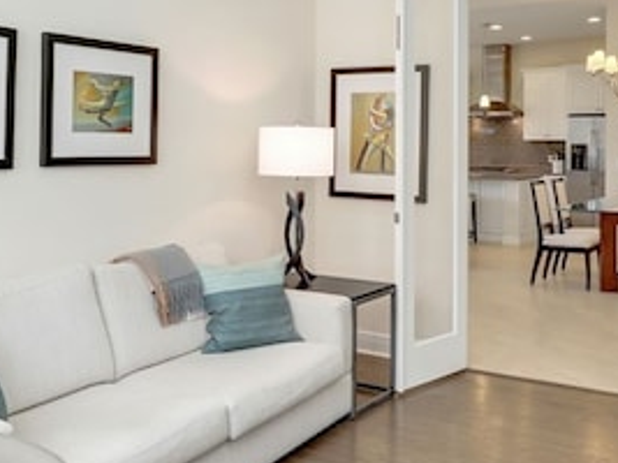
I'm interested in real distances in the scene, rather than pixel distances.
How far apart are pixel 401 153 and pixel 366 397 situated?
1276 millimetres

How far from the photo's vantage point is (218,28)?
4.40m

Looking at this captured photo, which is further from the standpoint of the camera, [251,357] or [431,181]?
[431,181]

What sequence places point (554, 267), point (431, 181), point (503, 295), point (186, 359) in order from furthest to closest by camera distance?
point (554, 267) → point (503, 295) → point (431, 181) → point (186, 359)

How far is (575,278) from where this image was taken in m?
8.21

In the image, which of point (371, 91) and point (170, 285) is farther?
point (371, 91)

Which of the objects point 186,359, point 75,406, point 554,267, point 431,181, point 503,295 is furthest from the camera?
point 554,267

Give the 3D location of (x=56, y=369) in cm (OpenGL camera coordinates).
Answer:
(-93, -50, -305)

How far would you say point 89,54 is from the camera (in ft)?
11.8

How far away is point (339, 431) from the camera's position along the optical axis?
12.8 feet

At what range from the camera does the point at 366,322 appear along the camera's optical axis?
17.0 feet

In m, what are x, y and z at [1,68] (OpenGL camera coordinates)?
(-1.23, 0.65, -3.20)

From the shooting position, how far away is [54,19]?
3444mm

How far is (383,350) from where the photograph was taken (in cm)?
510

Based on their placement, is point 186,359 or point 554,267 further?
point 554,267

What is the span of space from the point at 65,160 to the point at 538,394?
271 centimetres

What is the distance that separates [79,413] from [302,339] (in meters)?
1.28

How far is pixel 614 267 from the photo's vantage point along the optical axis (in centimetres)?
753

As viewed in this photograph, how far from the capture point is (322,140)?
4.38 meters

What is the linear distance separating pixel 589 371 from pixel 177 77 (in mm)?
2897

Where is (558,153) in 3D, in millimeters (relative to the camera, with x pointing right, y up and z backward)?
(3574, 1135, -11887)

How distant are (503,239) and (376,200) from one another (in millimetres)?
6247

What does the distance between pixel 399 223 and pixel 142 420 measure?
6.48ft
